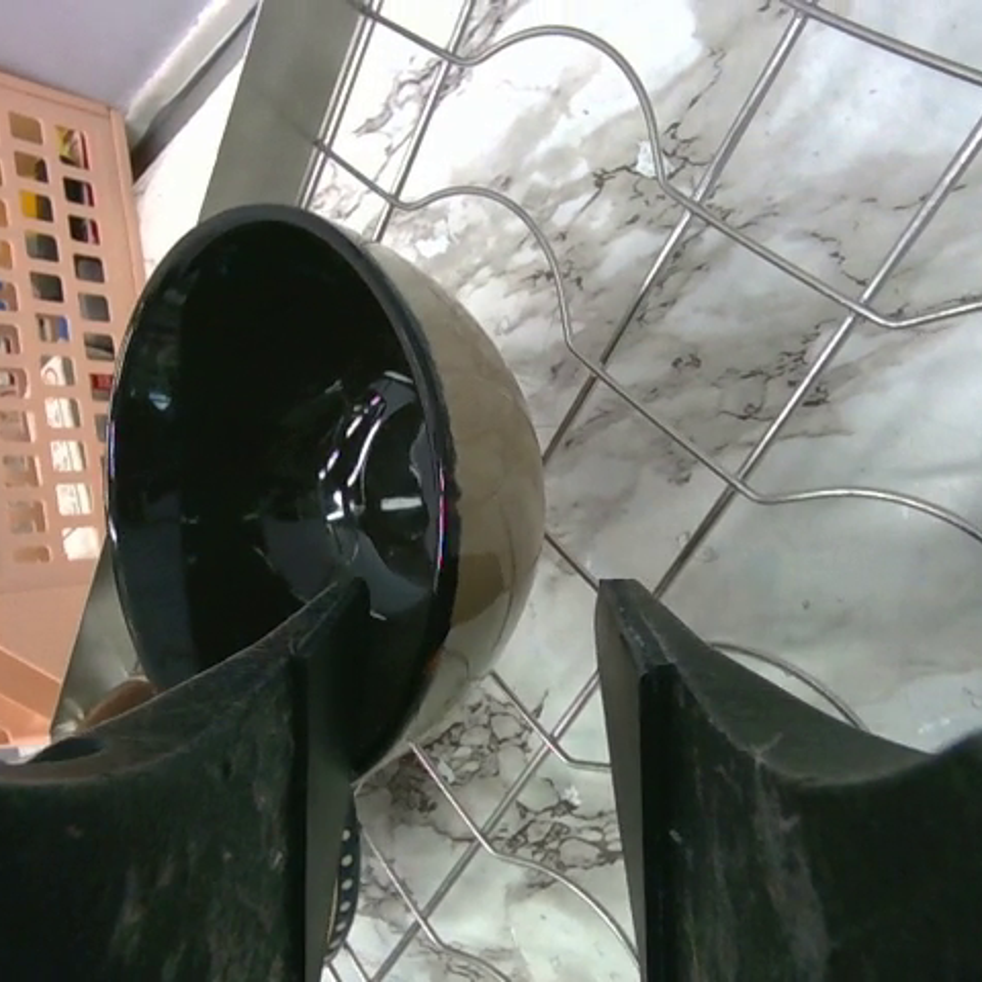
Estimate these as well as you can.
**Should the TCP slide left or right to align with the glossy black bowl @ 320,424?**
left

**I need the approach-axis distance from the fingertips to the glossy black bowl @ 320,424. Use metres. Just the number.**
0.052

